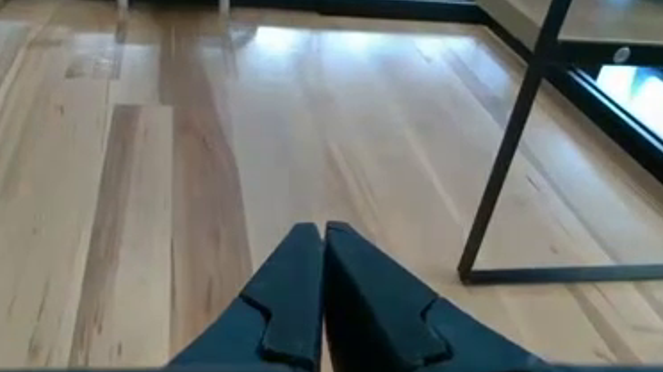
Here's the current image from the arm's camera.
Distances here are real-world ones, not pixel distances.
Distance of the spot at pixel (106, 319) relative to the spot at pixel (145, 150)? That's roughly 143 mm.
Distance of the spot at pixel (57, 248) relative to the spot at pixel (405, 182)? That's roughly 225 mm.
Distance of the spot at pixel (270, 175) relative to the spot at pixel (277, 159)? That's roughly 20 mm.
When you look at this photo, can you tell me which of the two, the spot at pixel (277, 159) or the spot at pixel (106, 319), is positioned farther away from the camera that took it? That's the spot at pixel (277, 159).
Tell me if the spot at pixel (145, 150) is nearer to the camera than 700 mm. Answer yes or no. Yes.
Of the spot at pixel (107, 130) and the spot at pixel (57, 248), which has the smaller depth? The nearer one is the spot at pixel (57, 248).
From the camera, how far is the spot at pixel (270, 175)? Roughly 385 mm.
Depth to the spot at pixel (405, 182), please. About 404 mm.
